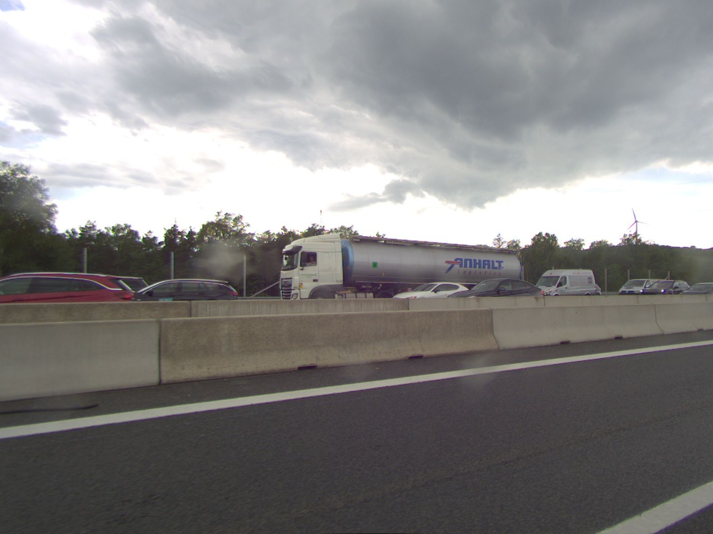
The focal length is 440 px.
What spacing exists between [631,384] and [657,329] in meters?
6.91

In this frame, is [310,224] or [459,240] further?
[310,224]

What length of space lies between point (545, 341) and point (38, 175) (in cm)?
5977

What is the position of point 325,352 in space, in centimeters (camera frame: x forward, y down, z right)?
(684, 128, -47)

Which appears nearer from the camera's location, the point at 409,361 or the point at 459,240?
the point at 409,361

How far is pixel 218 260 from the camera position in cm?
6670

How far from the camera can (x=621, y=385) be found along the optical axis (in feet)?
19.1

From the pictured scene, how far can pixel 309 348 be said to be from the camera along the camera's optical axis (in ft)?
22.4

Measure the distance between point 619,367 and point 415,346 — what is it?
327 cm

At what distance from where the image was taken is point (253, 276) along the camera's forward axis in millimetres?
67511

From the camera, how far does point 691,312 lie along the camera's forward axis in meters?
12.4

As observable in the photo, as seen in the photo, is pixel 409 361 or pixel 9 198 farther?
pixel 9 198

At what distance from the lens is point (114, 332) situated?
566 centimetres

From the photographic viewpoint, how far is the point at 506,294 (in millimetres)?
14961

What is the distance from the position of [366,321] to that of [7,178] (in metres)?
60.3

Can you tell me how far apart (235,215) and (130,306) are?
64.0 meters

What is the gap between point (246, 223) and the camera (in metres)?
71.8

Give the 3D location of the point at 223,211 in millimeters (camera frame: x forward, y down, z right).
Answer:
(69838, -8369, -20814)

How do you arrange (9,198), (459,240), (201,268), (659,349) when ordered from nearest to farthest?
1. (659,349)
2. (459,240)
3. (9,198)
4. (201,268)

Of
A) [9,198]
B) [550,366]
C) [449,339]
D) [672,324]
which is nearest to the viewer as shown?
[550,366]

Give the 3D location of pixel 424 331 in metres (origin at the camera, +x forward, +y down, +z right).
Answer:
(7.85, 1.11, 1.23)

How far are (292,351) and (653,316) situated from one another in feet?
33.7

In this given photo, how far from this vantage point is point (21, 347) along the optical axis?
523 cm
